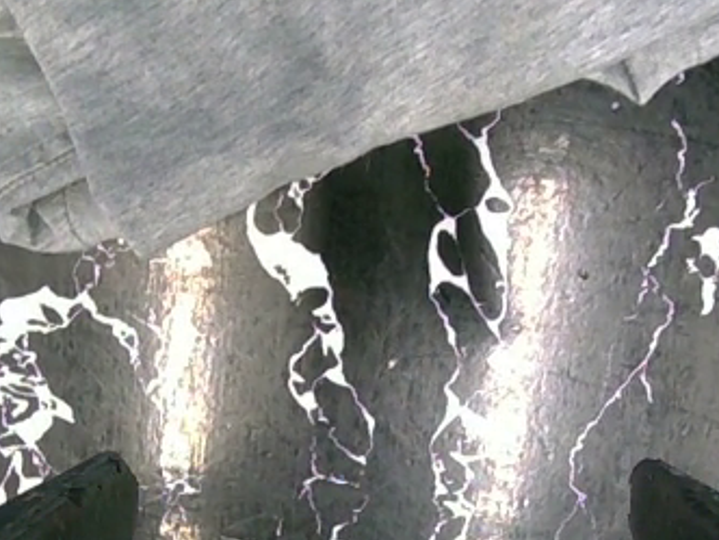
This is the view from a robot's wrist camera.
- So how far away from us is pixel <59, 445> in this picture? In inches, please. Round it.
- Roughly 11 in from the viewpoint.
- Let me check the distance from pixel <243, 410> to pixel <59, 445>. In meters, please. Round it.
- Roughly 0.06 m in a straight line.
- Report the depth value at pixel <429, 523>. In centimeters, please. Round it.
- 27 cm or so.
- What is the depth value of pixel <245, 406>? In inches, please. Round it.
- Close to 10 in.
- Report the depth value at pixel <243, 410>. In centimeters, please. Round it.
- I'd say 26 cm.
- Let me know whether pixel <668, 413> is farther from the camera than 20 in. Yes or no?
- No.
